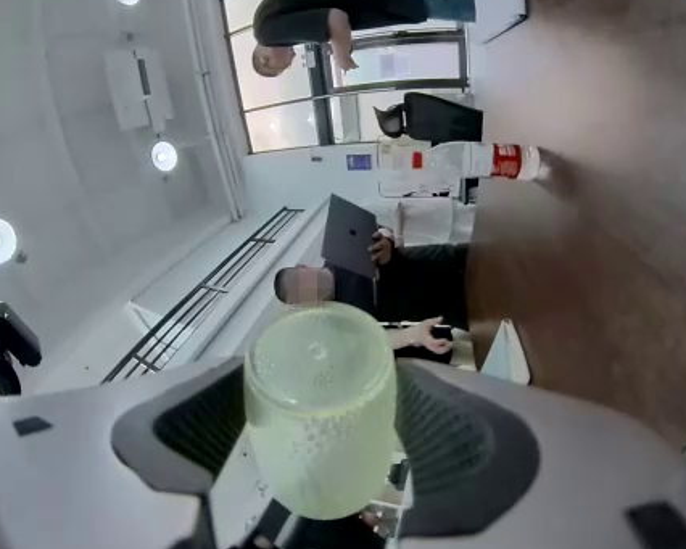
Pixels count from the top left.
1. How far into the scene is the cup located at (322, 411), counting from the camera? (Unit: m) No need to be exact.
0.1 m.
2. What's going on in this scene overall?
A gripper is holding a translucent, pale green cup in an indoor room, and the view is turned on its side. People are in the background, one of them with a laptop, and a clear bottle with a red label is on a brown surface. There are large windows and bright ceiling lights as well.
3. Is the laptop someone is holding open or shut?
Open
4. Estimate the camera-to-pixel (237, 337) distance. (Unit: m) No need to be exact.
2.1 m.
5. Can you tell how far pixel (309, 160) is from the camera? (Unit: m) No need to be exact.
4.0 m.
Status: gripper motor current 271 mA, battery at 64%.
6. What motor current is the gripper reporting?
271 mA
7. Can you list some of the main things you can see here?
A greenish cup, gripper jaws, a plastic bottle, a laptop, people, windows, ceiling lights
